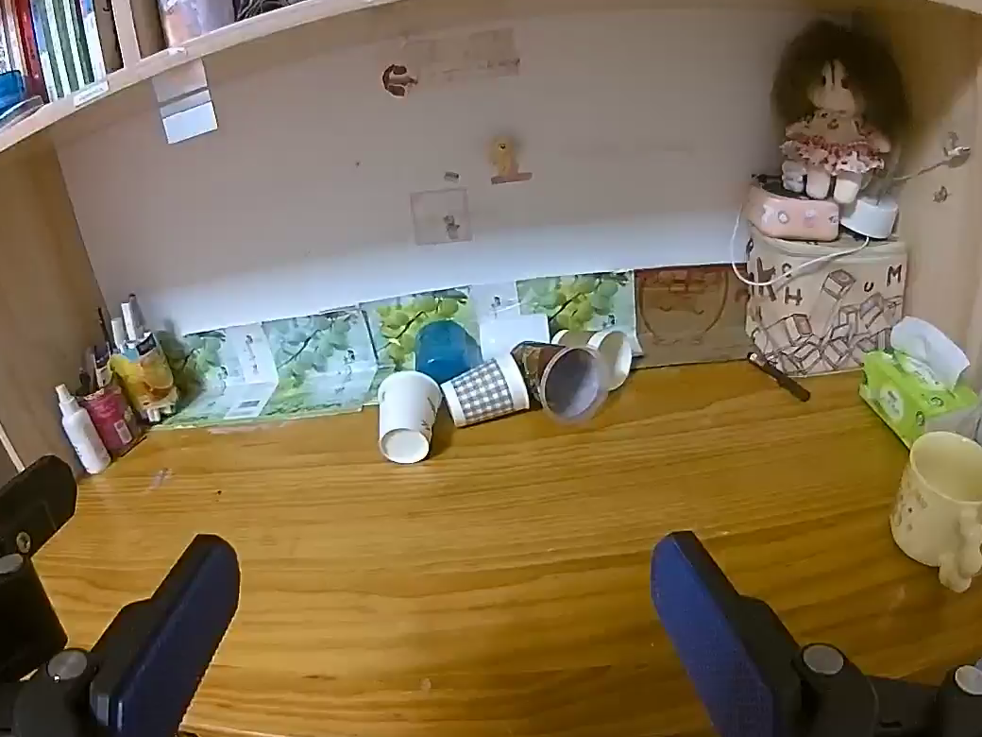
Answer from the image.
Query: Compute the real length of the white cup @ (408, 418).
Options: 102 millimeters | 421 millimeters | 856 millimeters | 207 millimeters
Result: 102 millimeters
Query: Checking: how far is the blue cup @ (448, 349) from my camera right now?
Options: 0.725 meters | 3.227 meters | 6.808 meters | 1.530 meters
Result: 0.725 meters
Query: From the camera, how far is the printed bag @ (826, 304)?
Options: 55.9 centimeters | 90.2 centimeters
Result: 55.9 centimeters
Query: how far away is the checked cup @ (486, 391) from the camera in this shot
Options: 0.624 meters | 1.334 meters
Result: 0.624 meters
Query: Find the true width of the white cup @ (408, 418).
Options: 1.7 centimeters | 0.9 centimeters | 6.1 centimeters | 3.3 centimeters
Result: 6.1 centimeters
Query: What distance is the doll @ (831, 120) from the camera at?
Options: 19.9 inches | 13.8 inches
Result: 19.9 inches
